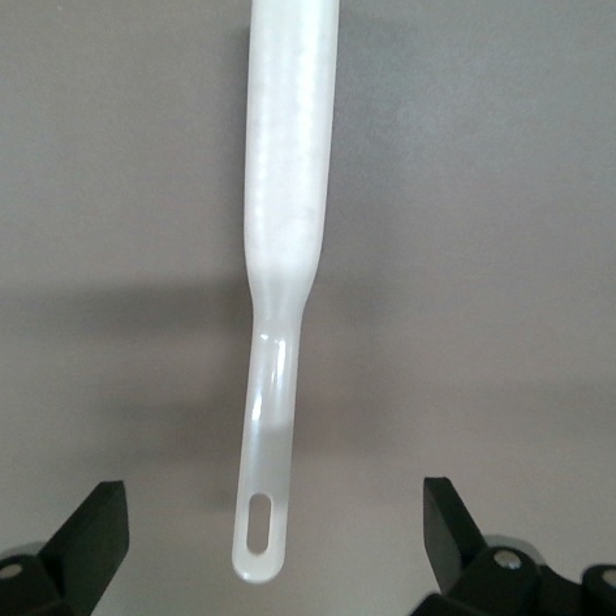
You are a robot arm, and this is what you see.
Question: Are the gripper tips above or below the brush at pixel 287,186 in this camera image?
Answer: below

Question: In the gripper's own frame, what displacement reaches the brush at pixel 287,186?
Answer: right 0.2 cm / up 10.5 cm / forward 7.2 cm

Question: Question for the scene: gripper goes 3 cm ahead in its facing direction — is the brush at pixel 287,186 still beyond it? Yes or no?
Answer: yes

